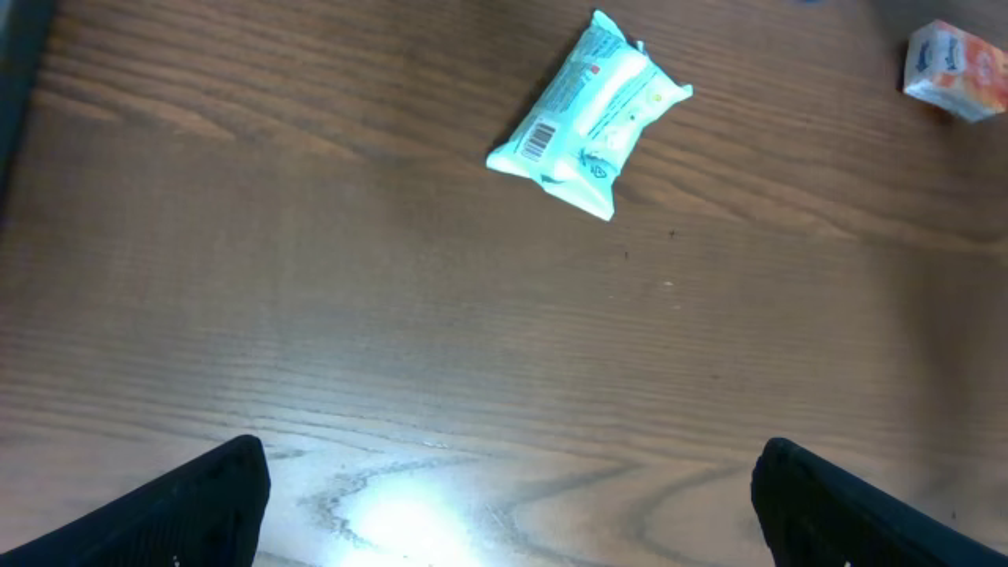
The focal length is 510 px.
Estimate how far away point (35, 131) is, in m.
0.28
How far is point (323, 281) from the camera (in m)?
0.31
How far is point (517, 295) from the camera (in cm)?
33.9
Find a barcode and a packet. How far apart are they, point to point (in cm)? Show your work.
Barcode: at (544, 131), depth ≈ 30.8 cm
Packet: at (610, 93), depth ≈ 31.8 cm
Difference in the image plane ≈ 5.0 cm
Depth difference = 31.8 - 30.8 = 1.0 cm
Straight-line distance = sqrt(difference in the image plane^2 + depth difference^2) = sqrt(5.0^2 + 1.0^2) = 5.1 cm
